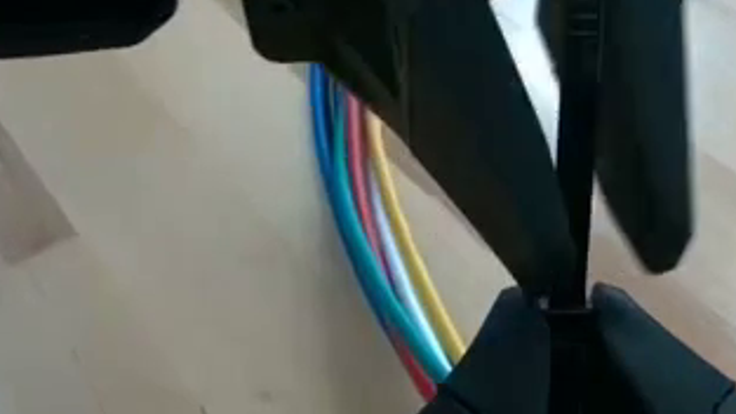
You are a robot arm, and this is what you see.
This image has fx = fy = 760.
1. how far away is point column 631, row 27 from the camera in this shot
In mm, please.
In camera coordinates, point column 631, row 27 has a depth of 93 mm.
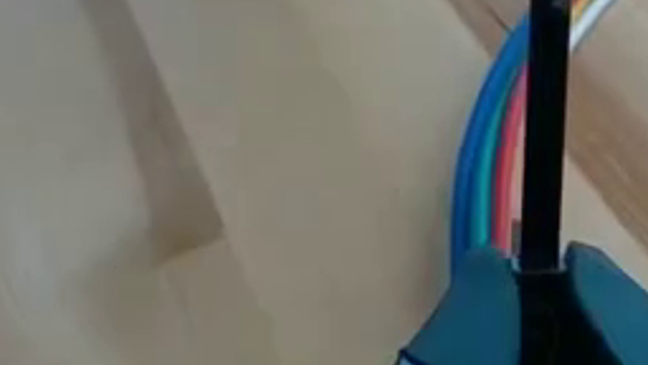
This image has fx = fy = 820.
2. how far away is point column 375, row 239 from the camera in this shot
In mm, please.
In camera coordinates, point column 375, row 239 has a depth of 215 mm.
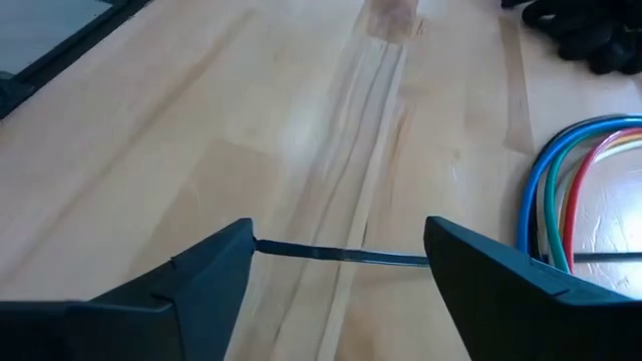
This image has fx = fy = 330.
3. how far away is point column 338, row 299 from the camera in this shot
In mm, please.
In camera coordinates, point column 338, row 299 has a depth of 137 mm.
